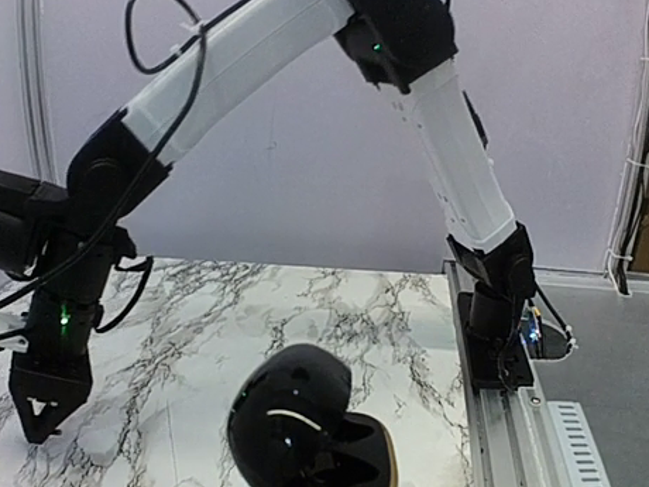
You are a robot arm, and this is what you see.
Q1. Say how far the spot at column 604, row 83 is from the charging case at column 299, row 425. (in mm)
A1. 720

Q2. Say how far the spot at column 429, row 295 is from the spot at column 642, row 428. (in mm)
A2. 334

Q3. Say how far the spot at column 203, row 316 is from the spot at column 281, row 218. (in mm)
A3. 239

Q4. Say how far the spot at column 635, row 79 is from the spot at column 47, row 367. (in mm)
A4. 809

Q5. Which one is less deep in the scene, the charging case at column 299, row 425 or the spot at column 642, row 428?
A5. charging case at column 299, row 425

Q6. For this image, is the spot at column 604, row 83 less than 1500mm away from the camera?
A6. yep

